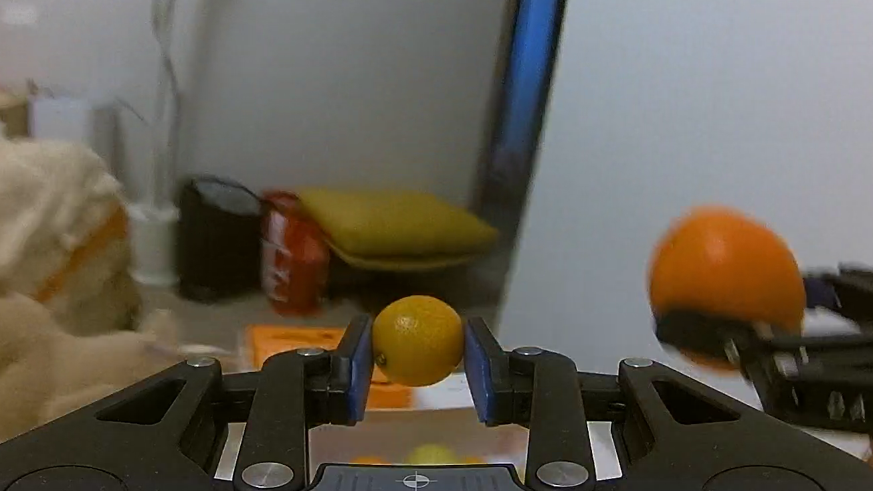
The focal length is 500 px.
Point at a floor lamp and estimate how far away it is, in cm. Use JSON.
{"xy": [163, 26], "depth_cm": 139.2}
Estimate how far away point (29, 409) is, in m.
0.274
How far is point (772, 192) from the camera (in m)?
0.497
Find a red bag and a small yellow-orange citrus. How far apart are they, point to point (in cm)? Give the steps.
Red bag: at (293, 263), depth ≈ 160.8 cm
Small yellow-orange citrus: at (417, 348), depth ≈ 13.1 cm
Offset in the image plane ≈ 42.2 cm
Depth offset = 160.8 - 13.1 = 147.7 cm
Straight-line distance = √(offset in the image plane² + depth offset²) = √(42.2² + 147.7²) = 153.6 cm
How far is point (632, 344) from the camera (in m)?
0.721
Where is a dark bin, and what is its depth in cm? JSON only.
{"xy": [216, 239], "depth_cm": 156.9}
